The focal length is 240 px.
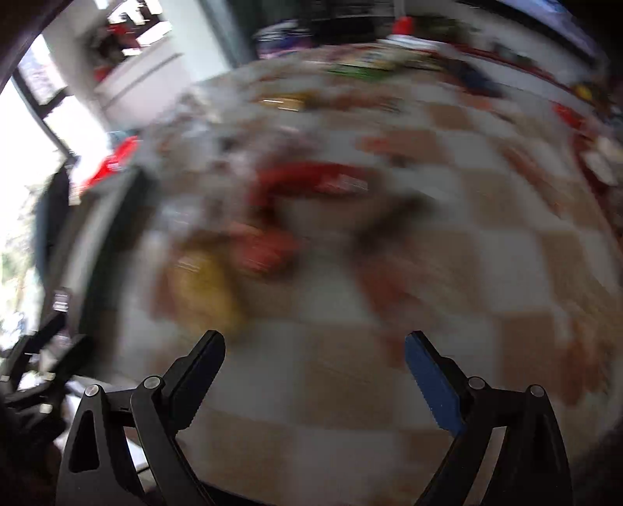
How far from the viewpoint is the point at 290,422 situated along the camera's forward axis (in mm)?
122

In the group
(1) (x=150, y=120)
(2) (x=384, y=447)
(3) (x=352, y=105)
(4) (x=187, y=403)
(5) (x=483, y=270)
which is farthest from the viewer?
(1) (x=150, y=120)

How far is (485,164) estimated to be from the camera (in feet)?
0.569

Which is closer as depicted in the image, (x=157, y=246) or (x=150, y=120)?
(x=157, y=246)

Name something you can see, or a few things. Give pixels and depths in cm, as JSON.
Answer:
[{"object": "red packet", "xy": [311, 179], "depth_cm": 17.4}, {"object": "yellow packet", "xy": [206, 288], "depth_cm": 15.7}]

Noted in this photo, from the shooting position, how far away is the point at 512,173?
16.3cm

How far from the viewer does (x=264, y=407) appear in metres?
0.129

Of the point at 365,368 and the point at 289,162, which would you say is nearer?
the point at 365,368

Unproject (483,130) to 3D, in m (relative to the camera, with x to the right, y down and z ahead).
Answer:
(0.195, -0.158, 0.195)

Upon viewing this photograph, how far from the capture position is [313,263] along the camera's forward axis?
0.165m

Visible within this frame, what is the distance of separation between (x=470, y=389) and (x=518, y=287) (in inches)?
4.51

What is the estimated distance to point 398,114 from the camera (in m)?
0.224

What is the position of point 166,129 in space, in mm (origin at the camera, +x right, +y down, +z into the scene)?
(-295, -270, 352)

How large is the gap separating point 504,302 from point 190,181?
1.053 feet

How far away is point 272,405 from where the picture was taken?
5.06 inches

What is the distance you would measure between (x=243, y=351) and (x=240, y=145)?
227 millimetres

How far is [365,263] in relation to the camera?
0.157m

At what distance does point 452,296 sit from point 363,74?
345mm
